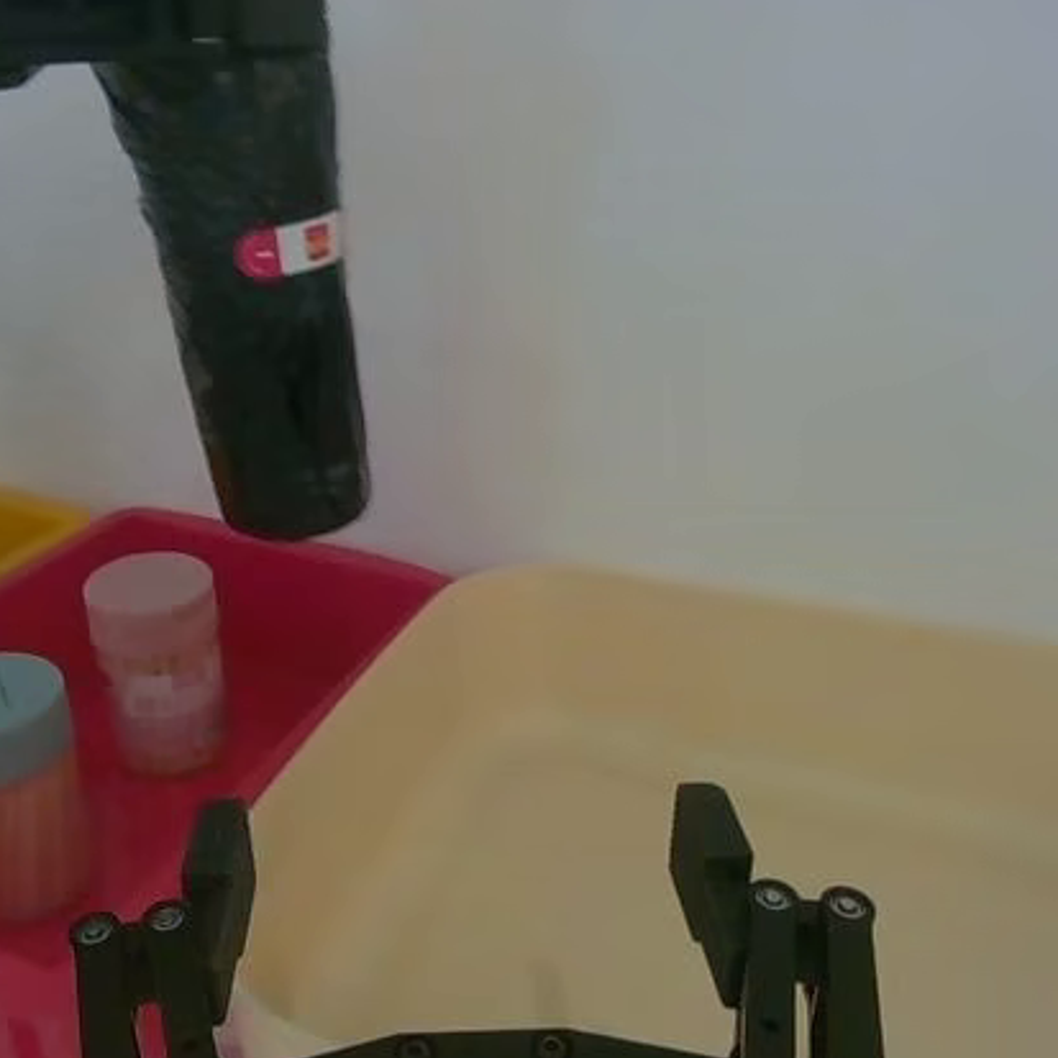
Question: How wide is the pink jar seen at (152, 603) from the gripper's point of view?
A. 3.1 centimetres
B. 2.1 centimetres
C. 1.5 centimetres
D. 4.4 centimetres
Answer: D

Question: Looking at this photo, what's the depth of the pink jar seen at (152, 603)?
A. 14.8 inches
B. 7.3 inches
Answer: A

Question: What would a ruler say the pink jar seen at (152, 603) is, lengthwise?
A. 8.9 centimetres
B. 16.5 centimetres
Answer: A

